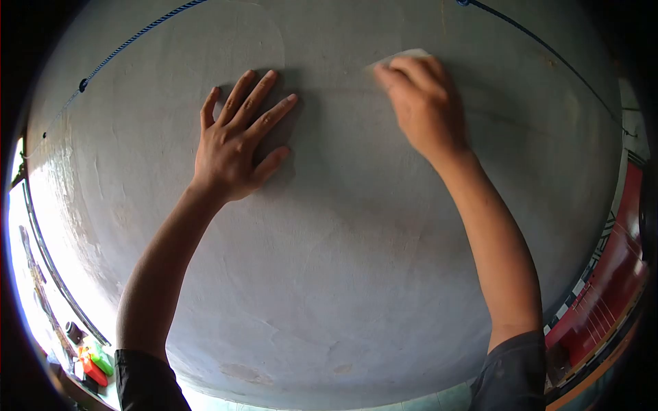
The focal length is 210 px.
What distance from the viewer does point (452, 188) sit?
22.7 centimetres

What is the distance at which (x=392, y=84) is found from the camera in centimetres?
20.0

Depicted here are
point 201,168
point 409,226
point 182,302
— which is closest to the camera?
point 201,168

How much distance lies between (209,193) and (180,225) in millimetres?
56

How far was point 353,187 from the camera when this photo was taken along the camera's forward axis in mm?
292

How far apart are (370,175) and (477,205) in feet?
0.486

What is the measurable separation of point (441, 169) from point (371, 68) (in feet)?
0.507

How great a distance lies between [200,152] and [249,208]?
0.113m

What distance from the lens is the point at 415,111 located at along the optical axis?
194mm

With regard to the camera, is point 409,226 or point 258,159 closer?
point 258,159

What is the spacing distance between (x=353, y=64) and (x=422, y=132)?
0.403 ft

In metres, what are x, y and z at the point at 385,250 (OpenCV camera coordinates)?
(0.088, 0.064, 0.346)

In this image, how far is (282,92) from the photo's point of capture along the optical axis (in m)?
0.225

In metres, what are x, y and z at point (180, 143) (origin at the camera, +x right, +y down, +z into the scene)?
(-0.229, -0.104, 0.243)

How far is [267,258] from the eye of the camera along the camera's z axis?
1.114ft

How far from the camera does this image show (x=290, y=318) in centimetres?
41.9

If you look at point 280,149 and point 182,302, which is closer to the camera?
point 280,149

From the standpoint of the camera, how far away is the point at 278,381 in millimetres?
633

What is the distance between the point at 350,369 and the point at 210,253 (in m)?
0.599

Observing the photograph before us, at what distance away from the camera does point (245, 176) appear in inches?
9.67

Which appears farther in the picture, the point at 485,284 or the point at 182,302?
the point at 182,302

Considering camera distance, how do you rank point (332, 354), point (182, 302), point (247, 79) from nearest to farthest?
point (247, 79)
point (182, 302)
point (332, 354)

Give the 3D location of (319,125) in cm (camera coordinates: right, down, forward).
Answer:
(-1.7, -11.1, 25.1)
